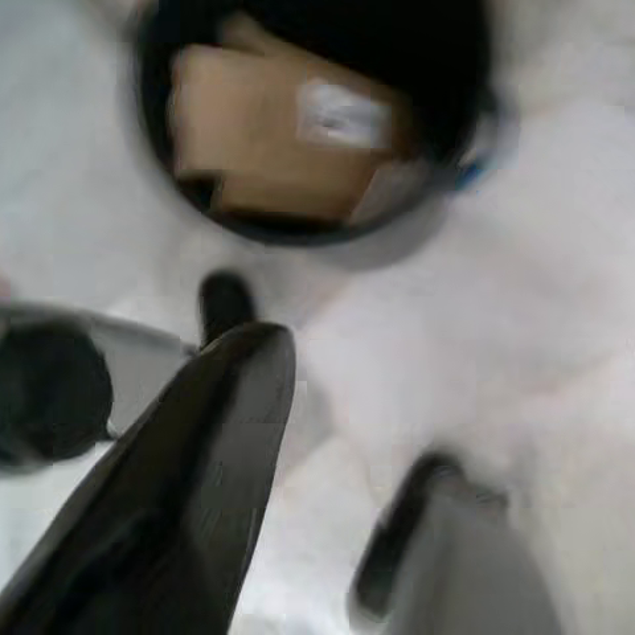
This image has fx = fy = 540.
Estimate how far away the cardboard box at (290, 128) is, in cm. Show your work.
True size ≈ 16.2 cm
Edge pixels: (284, 214), (296, 48)
Size in the image = √((296 − 284)² + (214 − 48)²) = 166 px
Depth = focal length × true size ÷ size in the image = 540 × 16.2 ÷ 166 = 52.7 cm
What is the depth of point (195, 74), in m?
0.455
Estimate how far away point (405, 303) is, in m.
0.667
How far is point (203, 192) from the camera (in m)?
0.467
